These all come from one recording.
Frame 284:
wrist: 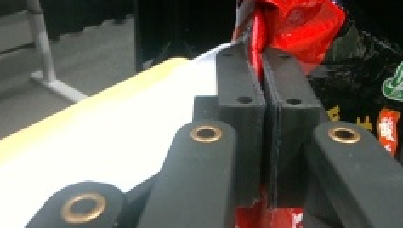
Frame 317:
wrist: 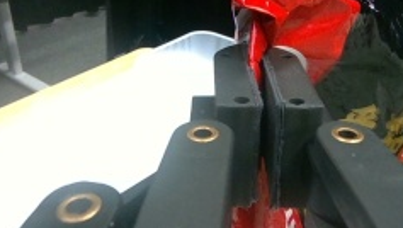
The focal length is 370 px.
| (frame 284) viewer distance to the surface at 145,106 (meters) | 0.54 |
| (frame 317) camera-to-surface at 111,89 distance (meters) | 0.54 |
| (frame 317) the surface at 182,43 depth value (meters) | 0.47 |
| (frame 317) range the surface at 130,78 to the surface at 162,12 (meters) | 0.98 |
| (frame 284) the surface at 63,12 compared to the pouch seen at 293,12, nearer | pouch seen at 293,12 |
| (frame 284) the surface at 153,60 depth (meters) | 1.64 |
